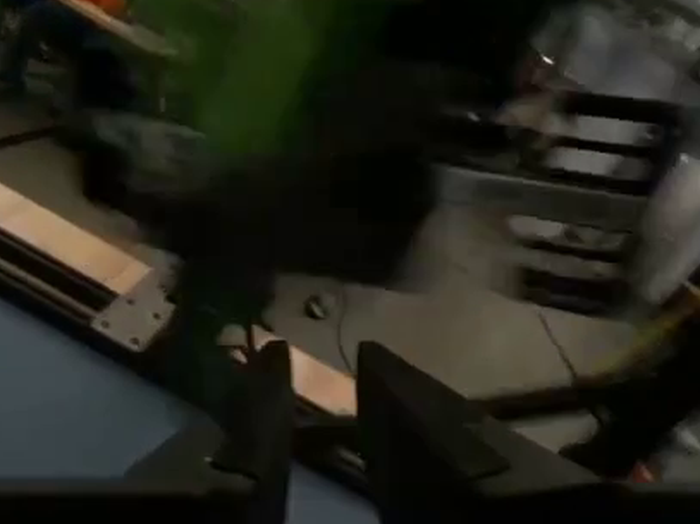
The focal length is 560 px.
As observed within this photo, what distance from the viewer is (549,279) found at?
167mm

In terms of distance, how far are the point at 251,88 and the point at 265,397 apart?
0.088m

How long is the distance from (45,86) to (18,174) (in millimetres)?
1225

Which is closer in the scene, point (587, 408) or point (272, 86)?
point (272, 86)

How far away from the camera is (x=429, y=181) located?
154mm

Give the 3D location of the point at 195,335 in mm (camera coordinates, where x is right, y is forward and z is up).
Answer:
(-144, 501, -68)

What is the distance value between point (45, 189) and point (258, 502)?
8.886ft

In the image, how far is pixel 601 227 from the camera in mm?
160

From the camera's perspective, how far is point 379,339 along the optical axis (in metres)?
2.868

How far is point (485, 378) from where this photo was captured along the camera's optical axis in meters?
3.104

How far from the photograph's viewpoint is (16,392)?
0.401 meters

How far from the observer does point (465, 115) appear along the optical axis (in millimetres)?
162

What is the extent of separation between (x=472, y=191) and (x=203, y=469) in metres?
0.123

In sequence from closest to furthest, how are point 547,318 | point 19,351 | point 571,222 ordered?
point 571,222 → point 19,351 → point 547,318

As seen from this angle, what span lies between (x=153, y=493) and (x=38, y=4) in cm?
350.1

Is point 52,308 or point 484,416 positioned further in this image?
point 52,308

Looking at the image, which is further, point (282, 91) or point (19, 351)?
point (19, 351)

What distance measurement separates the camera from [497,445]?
67 millimetres

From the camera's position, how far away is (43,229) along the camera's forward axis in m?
0.590

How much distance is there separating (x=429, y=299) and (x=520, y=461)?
12.123ft

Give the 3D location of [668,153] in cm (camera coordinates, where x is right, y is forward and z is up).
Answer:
(8.0, 15.2, 2.7)

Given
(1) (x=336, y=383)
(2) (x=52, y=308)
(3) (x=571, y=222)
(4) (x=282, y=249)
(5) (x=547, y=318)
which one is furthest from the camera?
(5) (x=547, y=318)

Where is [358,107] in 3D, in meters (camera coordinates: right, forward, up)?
(0.002, 0.144, 0.039)
